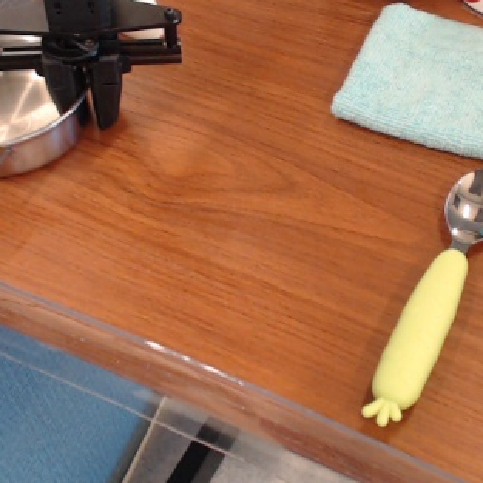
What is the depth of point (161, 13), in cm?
48.5
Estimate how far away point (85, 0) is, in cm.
45.7
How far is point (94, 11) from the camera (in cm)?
46.2
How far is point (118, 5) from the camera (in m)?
0.487
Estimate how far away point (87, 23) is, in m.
0.467
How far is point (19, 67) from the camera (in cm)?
48.6
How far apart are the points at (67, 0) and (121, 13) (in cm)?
3.4
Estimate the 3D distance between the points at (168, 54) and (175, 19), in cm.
2.1
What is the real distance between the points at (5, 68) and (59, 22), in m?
0.045
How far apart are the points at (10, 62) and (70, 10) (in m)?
0.049
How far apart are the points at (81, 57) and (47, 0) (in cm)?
4.1
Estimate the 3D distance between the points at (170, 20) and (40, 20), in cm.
6.5
